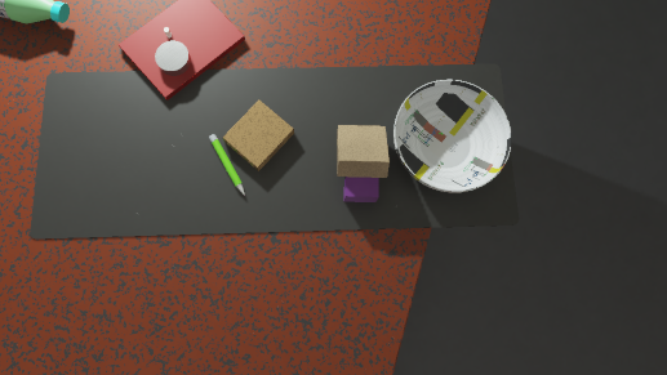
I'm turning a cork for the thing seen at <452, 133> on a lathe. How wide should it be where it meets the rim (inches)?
6 inches.
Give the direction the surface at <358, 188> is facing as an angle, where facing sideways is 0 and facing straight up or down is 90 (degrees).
89°.
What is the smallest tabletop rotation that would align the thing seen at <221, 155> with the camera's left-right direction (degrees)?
60°.
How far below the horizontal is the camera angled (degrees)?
77°.
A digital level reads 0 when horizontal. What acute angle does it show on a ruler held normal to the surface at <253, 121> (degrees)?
90°.
